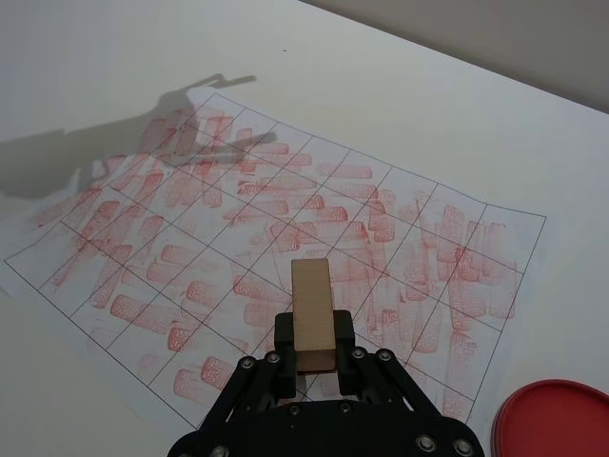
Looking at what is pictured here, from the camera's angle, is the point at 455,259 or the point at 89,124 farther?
the point at 89,124

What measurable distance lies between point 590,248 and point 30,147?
36.7 cm

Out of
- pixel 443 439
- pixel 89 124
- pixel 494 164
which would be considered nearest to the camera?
pixel 443 439

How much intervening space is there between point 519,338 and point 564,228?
7.2 centimetres

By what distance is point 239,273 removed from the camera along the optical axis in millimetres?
200

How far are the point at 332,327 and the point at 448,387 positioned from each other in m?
0.059

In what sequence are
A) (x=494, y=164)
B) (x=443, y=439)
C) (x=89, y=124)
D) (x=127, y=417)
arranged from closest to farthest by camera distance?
(x=443, y=439), (x=127, y=417), (x=494, y=164), (x=89, y=124)

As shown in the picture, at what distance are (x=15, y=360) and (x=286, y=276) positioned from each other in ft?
0.458

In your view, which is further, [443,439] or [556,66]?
[556,66]

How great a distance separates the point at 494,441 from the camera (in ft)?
0.491

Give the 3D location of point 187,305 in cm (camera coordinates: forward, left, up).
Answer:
(19.1, 6.1, -3.9)

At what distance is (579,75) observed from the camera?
25.5cm

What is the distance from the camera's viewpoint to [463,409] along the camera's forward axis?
0.518 feet

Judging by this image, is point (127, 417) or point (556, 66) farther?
point (556, 66)

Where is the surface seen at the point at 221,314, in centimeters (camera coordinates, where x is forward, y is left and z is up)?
(18.7, 4.3, -4.3)

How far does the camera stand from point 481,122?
0.808ft

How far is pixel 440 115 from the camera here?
25.3cm

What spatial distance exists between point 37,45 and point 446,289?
0.418 meters

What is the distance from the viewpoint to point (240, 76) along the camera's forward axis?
29.5 centimetres

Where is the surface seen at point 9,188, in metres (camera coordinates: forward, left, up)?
(0.249, 0.200, 0.027)

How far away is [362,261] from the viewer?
0.658 ft

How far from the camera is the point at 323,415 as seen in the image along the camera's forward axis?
10.5cm

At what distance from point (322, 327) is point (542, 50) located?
253 mm
